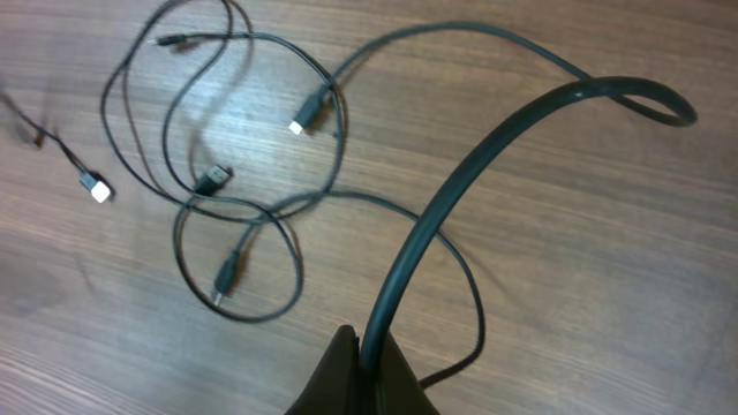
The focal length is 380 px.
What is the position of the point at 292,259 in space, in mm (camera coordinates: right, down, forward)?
(-58, 43, 300)

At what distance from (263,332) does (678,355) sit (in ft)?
0.983

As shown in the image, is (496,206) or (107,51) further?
(107,51)

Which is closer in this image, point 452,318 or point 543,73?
point 543,73

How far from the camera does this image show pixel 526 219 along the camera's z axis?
0.848ft

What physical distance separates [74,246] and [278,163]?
0.733 ft

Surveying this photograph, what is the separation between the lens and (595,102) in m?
0.243

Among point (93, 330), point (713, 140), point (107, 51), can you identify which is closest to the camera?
point (713, 140)

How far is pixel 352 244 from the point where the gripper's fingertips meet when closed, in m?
0.193

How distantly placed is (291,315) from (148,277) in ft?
0.457

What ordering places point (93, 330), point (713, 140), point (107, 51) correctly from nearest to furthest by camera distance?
point (713, 140)
point (107, 51)
point (93, 330)

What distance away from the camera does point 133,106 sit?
32.1cm

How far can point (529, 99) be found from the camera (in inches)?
9.91

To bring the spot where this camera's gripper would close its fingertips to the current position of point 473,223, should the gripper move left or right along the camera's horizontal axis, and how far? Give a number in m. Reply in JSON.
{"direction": "right", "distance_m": 0.077}

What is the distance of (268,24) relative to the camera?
288 millimetres

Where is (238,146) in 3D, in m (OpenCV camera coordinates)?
(-0.103, -0.048, 0.302)

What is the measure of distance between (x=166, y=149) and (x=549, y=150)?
0.988ft

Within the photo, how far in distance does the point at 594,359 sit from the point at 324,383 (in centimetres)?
26.4

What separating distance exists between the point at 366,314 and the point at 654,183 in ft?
0.710

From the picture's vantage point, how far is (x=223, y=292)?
0.309 meters

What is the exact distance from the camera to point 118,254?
1.108 feet

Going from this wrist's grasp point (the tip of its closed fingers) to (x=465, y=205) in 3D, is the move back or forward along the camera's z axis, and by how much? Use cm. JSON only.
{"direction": "forward", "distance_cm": 17.2}

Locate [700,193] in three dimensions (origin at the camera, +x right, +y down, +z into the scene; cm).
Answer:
(21.2, -0.9, 23.4)

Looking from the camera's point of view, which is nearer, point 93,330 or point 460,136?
point 460,136

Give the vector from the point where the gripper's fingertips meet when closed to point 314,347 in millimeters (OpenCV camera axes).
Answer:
(-41, 79, 207)

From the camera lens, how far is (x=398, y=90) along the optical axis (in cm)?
27.0

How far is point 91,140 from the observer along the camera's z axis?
333mm
